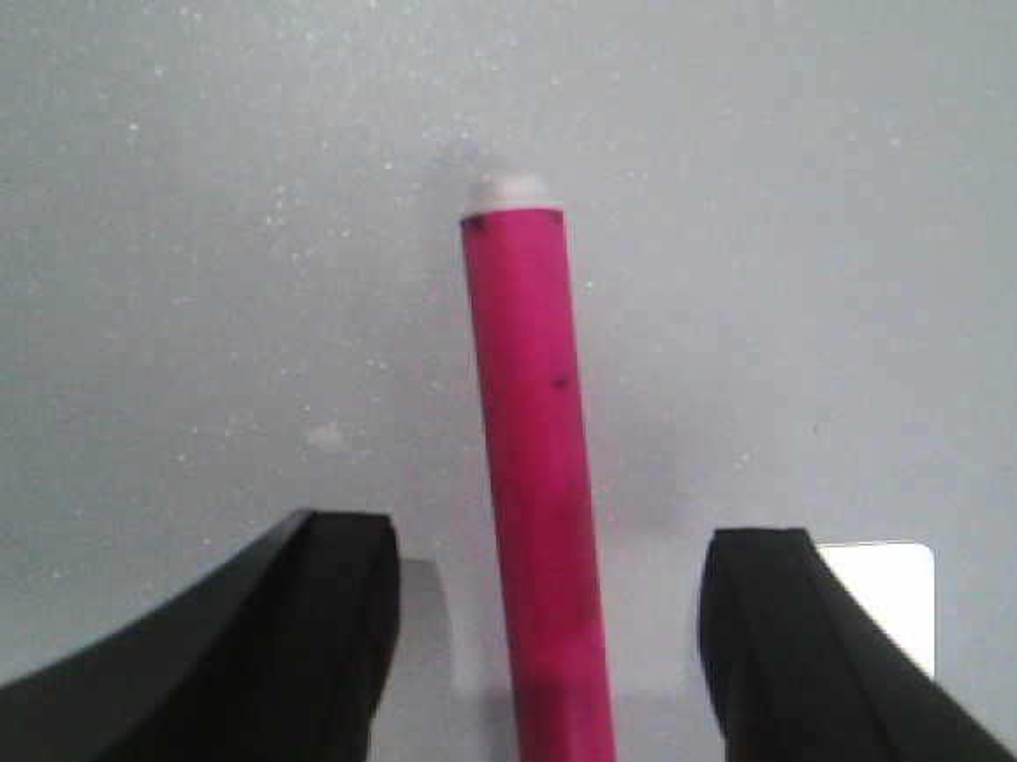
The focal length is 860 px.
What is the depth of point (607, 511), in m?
0.144
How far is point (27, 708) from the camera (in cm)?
6.7
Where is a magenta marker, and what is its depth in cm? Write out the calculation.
Pixel: (514, 233)
Edge pixels: (496, 516), (590, 507)
Span in pixels = √((590 - 496)² + (516 - 507)²) = 94 px
Physical span ≈ 1.4 cm
Distance from the camera = focal length · physical span / span in pixels = 860 · 1.4 / 94 = 12.8 cm
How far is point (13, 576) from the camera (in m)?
0.136
